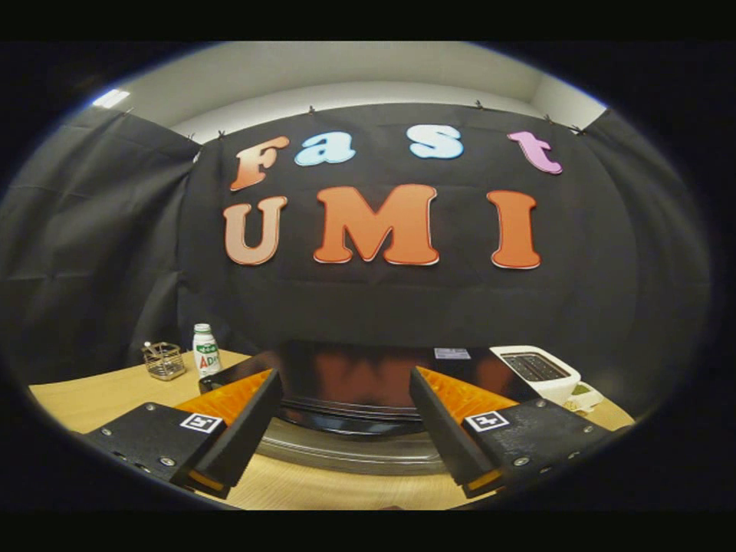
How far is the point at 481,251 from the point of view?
26.31 inches

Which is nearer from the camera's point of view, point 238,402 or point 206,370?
point 238,402

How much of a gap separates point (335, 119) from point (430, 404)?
100.5 cm

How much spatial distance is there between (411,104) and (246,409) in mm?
1034

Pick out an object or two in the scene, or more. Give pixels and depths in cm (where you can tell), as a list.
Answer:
- wooden table [103,395]
- white bottle [205,349]: 45.4 cm
- white toaster [537,371]: 36.3 cm
- small wire basket [163,360]

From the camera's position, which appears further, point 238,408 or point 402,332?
point 402,332

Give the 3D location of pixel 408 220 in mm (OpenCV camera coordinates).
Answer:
(120, -187, 704)

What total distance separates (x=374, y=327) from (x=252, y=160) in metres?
0.86

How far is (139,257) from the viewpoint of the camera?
2.279ft

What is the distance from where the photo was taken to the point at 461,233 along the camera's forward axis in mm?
679

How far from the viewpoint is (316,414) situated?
7.77 inches

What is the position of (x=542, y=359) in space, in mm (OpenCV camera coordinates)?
(400, 209, 420)

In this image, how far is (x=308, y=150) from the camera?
2.506ft

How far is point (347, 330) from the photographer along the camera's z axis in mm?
742

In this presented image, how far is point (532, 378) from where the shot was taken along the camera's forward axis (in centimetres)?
33.9

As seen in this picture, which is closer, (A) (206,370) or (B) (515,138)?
(A) (206,370)

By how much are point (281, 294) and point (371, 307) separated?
306mm

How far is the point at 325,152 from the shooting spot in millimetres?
753
